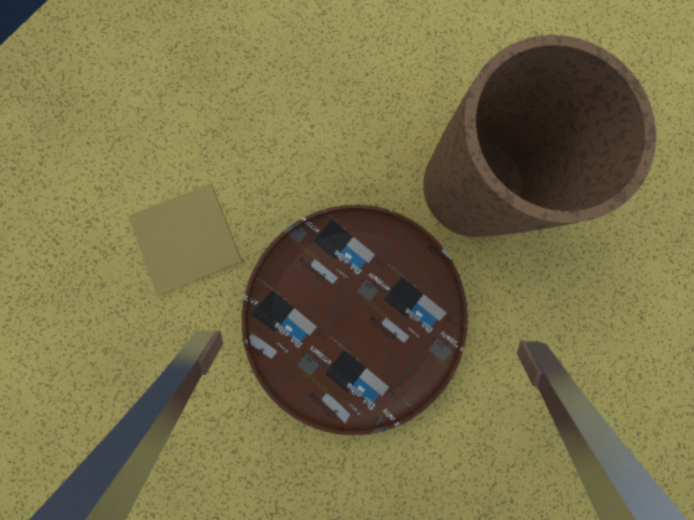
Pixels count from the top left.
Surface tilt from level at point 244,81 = 0 deg
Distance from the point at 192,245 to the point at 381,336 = 5 inches
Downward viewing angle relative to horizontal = 88 deg
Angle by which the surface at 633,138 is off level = 90 deg
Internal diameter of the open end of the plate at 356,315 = 5 inches
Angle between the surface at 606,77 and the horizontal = 90 deg
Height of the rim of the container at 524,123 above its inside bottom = 4 inches
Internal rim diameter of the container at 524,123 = 3 inches
